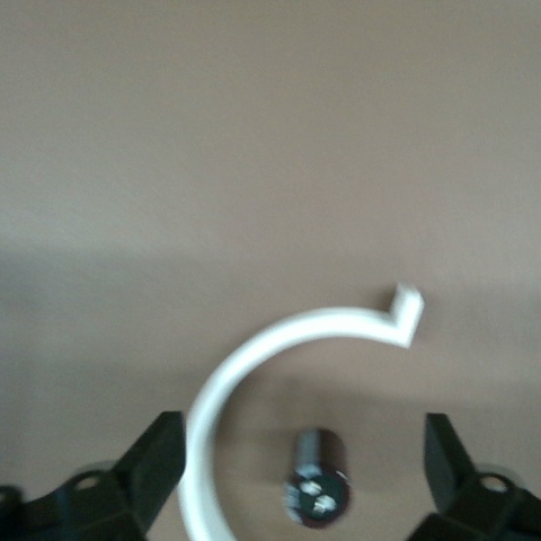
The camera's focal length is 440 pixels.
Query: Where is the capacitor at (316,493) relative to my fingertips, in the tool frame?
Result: 0.4 centimeters right; 3.2 centimeters down; 1.8 centimeters forward
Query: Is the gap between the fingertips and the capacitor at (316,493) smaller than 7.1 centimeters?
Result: yes
